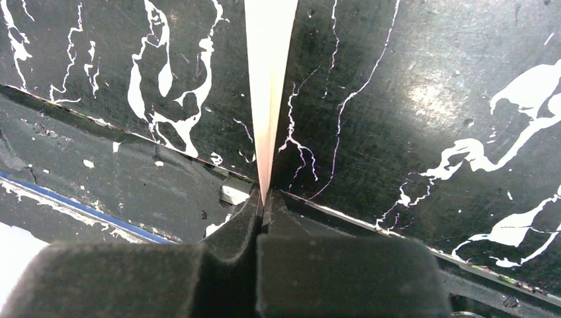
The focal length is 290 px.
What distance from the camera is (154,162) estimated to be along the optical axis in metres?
0.157

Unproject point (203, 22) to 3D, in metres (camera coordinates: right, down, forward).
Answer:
(-0.030, -0.054, 0.111)

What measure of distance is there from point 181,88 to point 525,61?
0.129 metres

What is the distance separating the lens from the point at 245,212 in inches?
4.20

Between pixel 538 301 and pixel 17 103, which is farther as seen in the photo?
pixel 17 103

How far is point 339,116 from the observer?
4.57 inches

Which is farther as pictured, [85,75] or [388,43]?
[85,75]

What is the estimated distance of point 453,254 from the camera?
0.444 feet

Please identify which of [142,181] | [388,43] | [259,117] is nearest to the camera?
[388,43]

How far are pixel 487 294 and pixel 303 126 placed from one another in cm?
12.7

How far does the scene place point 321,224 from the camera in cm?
14.7

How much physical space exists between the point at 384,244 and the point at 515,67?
3.82 inches

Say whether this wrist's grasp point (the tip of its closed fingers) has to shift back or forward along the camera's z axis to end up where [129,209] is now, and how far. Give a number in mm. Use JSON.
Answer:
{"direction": "forward", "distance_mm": 32}

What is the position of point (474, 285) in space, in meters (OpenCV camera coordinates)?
(0.097, 0.062, 0.142)

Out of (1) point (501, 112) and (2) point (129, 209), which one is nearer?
(1) point (501, 112)

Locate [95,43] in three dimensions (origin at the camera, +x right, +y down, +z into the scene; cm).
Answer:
(-8.3, -5.3, 12.7)

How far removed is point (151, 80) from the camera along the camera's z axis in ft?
0.424

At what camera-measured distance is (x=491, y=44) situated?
9.2cm

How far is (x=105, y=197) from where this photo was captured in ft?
0.597

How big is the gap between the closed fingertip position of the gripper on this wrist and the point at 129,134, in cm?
8.0

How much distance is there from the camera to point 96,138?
15.9 cm

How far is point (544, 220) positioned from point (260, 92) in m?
0.127

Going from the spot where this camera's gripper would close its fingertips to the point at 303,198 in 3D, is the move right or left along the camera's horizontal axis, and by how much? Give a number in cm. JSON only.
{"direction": "right", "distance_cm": 1.9}

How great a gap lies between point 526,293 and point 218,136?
0.546 feet

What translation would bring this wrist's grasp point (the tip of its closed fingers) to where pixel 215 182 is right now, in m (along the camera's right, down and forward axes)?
(-0.027, -0.007, 0.003)

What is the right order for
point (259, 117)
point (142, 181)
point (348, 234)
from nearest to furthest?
point (259, 117) < point (348, 234) < point (142, 181)

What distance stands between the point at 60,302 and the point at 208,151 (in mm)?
114
